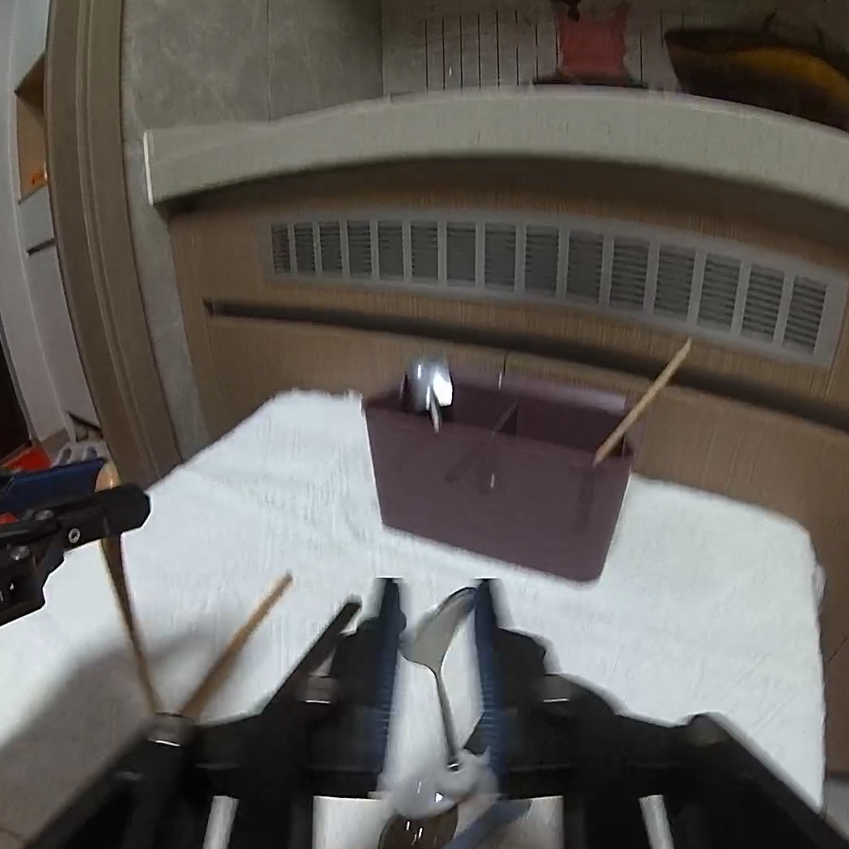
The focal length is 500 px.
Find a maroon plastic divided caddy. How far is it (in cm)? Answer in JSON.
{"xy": [505, 484], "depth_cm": 31.4}
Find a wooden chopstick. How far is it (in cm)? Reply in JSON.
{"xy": [640, 407], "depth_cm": 32.0}
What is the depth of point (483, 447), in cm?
30.6
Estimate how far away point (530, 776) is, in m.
0.064
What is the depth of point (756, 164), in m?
0.247
